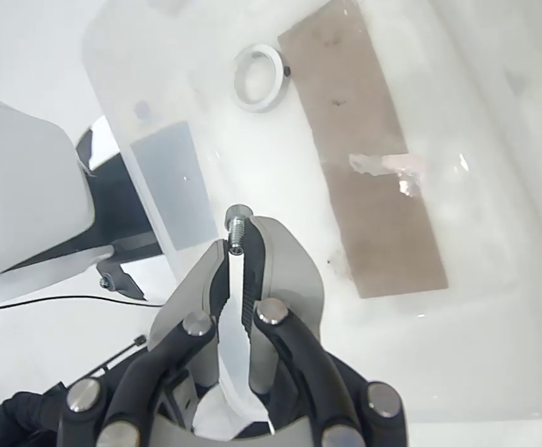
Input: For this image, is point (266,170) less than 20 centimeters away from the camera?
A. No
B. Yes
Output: A.
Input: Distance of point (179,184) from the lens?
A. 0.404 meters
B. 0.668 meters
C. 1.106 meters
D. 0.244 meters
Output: D.
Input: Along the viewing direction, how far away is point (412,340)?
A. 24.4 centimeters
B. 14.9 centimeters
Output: A.
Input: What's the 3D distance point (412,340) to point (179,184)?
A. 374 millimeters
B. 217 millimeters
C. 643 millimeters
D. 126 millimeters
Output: B.
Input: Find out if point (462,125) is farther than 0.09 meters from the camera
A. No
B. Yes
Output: B.
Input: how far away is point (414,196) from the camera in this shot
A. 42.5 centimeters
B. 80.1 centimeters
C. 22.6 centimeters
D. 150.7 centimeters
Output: C.
